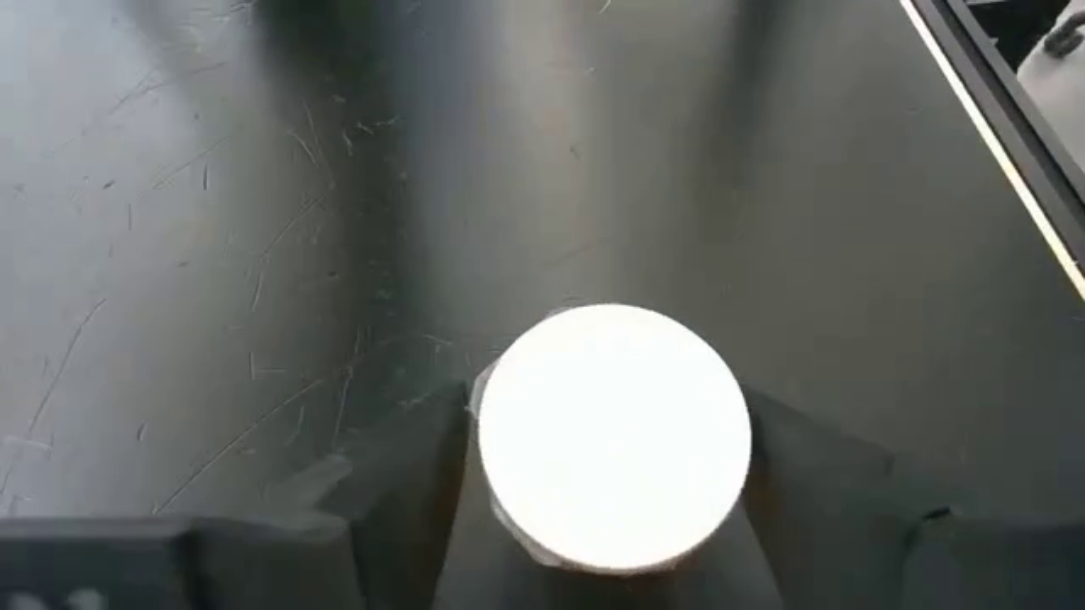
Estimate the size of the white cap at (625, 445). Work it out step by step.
True size ≈ 4.3 cm
Endpoints: (498, 361), (725, 512)
Size in pixels = sqrt((725 - 498)^2 + (512 - 361)^2) = 273 px
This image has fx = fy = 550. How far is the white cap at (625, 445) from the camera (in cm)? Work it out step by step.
Depth = focal length * true size / size in pixels = 550 * 4.3 / 273 = 8.7 cm
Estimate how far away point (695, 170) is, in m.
0.200
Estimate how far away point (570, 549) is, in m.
0.080
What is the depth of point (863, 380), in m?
0.158
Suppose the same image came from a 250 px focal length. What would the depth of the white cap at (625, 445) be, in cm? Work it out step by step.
Depth = focal length * true size / size in pixels = 250 * 4.3 / 273 = 3.9 cm
